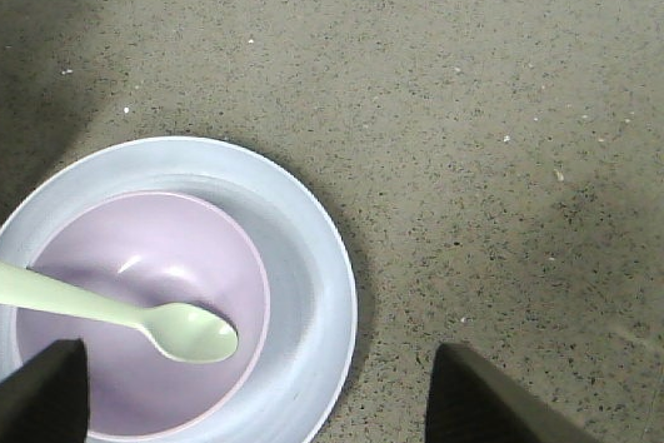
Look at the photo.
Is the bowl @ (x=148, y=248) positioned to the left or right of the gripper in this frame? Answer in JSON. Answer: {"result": "left"}
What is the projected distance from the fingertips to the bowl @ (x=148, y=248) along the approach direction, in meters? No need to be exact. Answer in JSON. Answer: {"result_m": 0.25}
